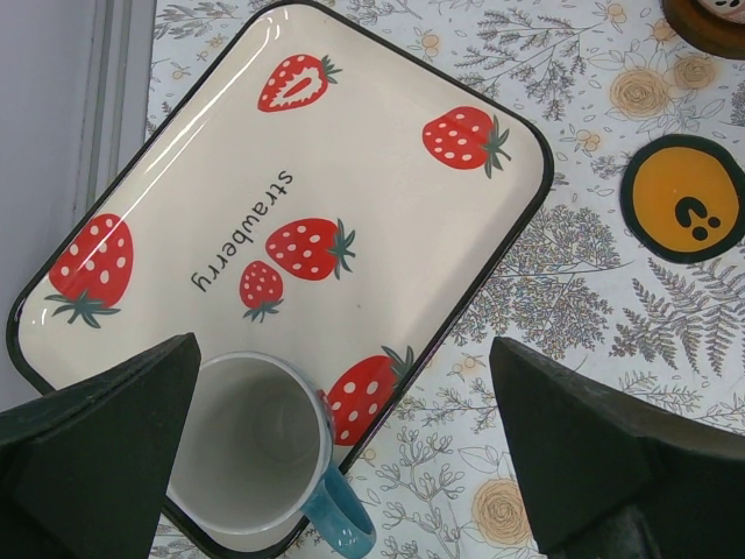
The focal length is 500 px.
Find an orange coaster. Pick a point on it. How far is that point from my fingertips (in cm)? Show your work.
Where the fingertips would meet: pixel (341, 348), depth ≈ 14.9 cm
Orange coaster: pixel (687, 197), depth ≈ 33.4 cm
Forward = object depth − fingertip depth = 33.4 − 14.9 = 18.5 cm
Right of the fingertips ≈ 23.0 cm
Down from the fingertips ≈ -7.8 cm
Straight-line distance = √(forward² + right² + down²) = √(18.5² + 23.0² + (-7.8)²) = 30.5 cm
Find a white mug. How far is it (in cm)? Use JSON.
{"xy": [255, 474], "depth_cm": 28.2}
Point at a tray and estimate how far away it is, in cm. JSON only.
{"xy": [300, 230], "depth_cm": 36.4}
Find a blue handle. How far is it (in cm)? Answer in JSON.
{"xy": [334, 511], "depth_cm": 23.5}
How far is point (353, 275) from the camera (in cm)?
35.1
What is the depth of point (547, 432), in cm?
10.6
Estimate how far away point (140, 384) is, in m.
0.108
